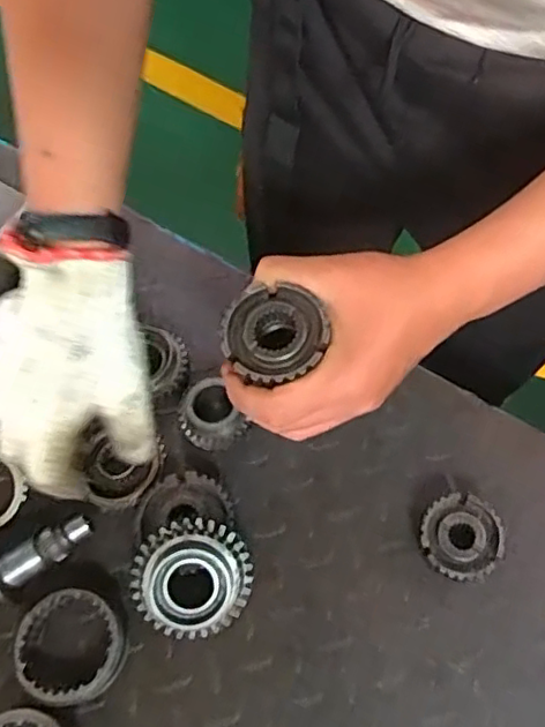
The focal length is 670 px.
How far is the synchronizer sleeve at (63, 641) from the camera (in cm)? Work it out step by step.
Opposite edges: (69, 587), (69, 708)
True size ≈ 8.0 cm
Size in pixels = 708 − 587 = 121 px
Distance = focal length × true size ÷ size in pixels = 670 × 8.0 ÷ 121 = 44.3 cm
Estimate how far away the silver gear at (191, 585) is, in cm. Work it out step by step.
Opposite edges: (130, 578), (253, 578)
True size ≈ 8.3 cm
Size in pixels = 253 − 130 = 123 px
Distance = focal length × true size ÷ size in pixels = 670 × 8.3 ÷ 123 = 45.2 cm
